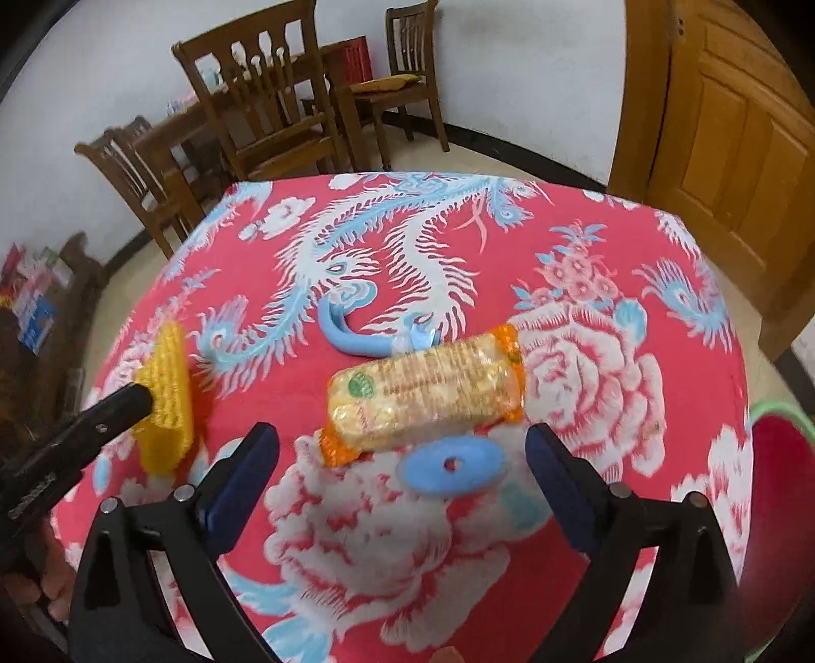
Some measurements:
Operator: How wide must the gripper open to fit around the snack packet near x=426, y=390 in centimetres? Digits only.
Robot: 4.2
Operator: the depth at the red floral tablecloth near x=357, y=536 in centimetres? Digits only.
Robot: 12.4
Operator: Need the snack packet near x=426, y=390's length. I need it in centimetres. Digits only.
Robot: 9.9
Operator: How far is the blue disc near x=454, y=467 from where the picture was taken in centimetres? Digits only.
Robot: 13.7
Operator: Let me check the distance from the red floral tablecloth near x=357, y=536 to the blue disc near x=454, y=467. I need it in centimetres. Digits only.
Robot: 5.7
